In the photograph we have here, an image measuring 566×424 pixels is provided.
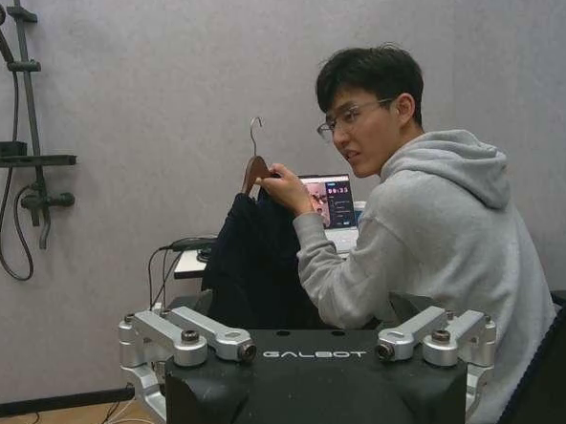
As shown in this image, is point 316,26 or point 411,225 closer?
point 411,225

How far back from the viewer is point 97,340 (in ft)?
5.581

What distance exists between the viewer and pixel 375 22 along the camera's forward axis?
1689mm

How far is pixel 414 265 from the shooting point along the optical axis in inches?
25.11

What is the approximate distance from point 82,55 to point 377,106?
1.372 meters

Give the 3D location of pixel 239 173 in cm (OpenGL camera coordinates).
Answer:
(-19.3, 17.2, -167.2)

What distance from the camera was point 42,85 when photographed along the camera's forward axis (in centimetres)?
153.1

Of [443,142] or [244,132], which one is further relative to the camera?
[244,132]

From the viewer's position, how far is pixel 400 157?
69.5 centimetres

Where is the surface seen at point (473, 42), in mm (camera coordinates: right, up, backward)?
(828, 737, -1612)

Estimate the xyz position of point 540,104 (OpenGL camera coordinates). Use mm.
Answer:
(899, 375, -1294)

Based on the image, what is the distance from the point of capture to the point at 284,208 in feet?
2.963

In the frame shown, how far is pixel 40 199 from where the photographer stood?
1.506 m

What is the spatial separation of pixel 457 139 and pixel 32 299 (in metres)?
1.786

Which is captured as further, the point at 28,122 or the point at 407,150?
the point at 28,122

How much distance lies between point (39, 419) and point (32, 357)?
0.889 feet

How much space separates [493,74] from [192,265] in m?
1.395

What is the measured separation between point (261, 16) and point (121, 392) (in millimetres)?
1819

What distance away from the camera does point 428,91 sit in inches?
68.51

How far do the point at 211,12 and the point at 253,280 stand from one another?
4.174 ft

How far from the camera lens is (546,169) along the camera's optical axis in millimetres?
1287
